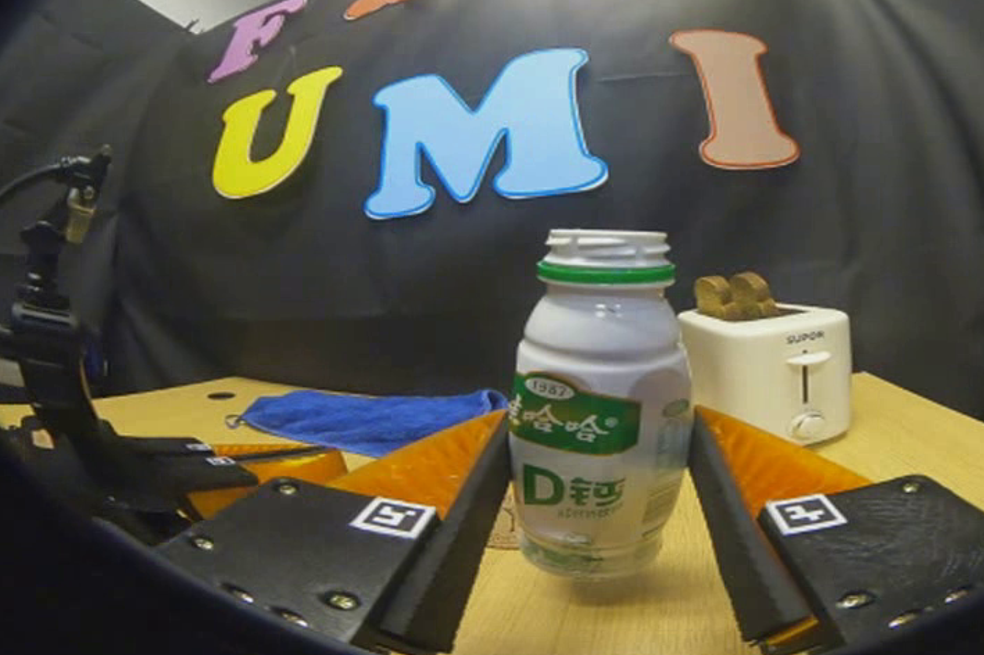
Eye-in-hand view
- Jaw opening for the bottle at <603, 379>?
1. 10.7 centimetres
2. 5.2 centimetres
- 2.
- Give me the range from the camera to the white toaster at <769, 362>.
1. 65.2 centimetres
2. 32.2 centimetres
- 2.
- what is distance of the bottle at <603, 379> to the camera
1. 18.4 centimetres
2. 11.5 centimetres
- 2.
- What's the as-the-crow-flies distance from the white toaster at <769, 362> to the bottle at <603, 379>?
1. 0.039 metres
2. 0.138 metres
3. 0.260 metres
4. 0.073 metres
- 3.
